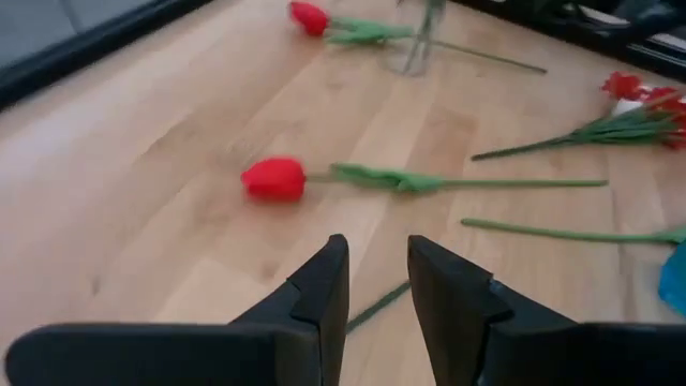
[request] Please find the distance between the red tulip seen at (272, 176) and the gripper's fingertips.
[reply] 15.1 centimetres
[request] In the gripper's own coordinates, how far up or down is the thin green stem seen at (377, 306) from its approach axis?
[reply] 8.9 centimetres down
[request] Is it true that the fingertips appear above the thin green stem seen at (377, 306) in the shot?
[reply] yes
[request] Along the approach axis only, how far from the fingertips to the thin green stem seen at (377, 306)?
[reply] 9.2 centimetres
